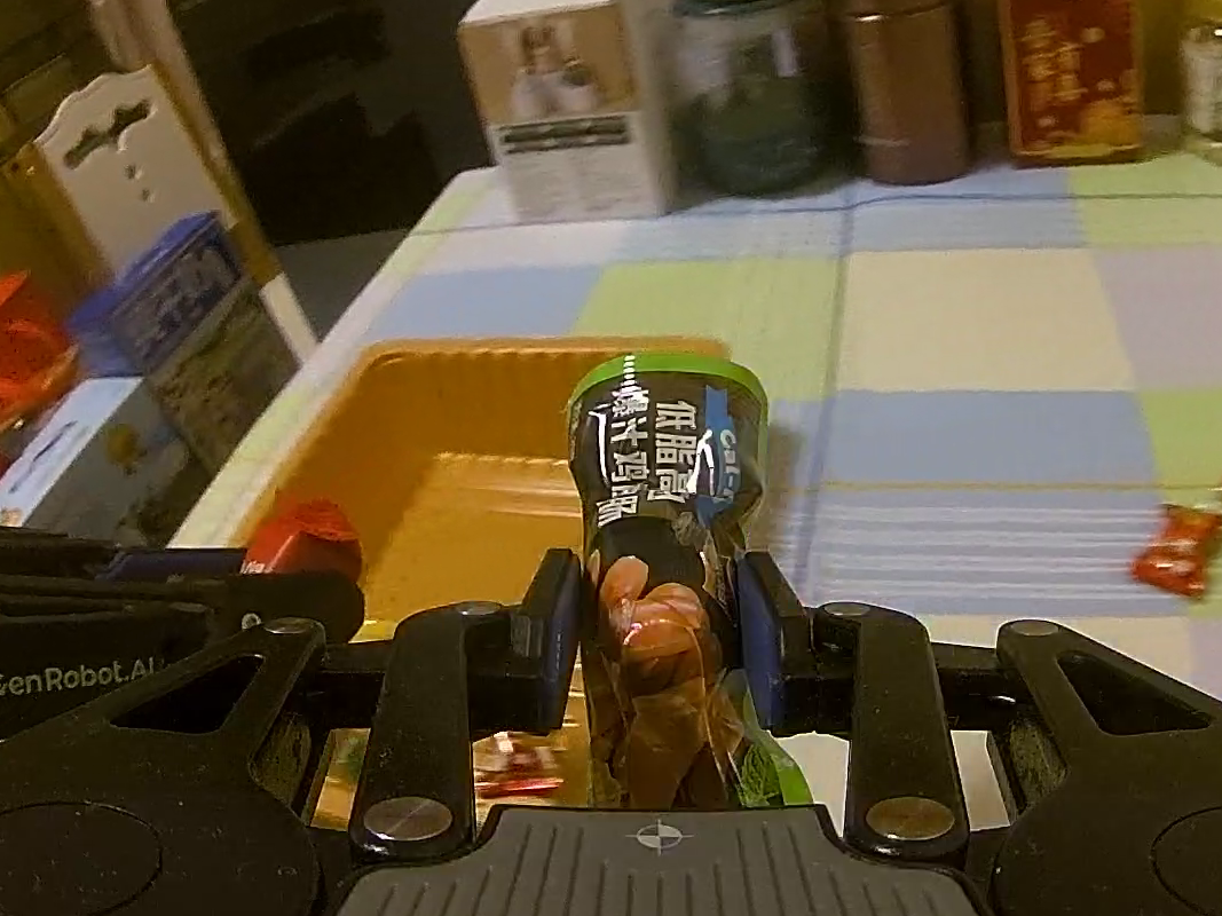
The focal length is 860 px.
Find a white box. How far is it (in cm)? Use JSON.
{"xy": [567, 62], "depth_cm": 60.7}
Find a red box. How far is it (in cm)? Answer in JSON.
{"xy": [1, 356], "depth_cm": 94.6}
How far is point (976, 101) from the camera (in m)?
0.633
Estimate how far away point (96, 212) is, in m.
1.199
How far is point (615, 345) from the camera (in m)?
0.440
